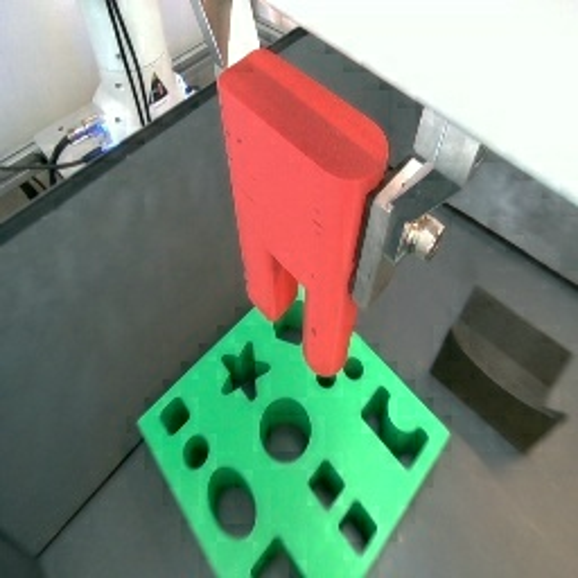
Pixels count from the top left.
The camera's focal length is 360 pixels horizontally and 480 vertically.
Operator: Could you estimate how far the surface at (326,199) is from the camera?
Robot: 0.116 meters
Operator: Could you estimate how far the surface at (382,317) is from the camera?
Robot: 0.483 meters
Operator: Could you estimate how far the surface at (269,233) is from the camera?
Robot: 0.152 meters
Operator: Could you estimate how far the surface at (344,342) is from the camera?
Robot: 0.170 meters
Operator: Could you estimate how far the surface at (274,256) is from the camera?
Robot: 0.159 meters
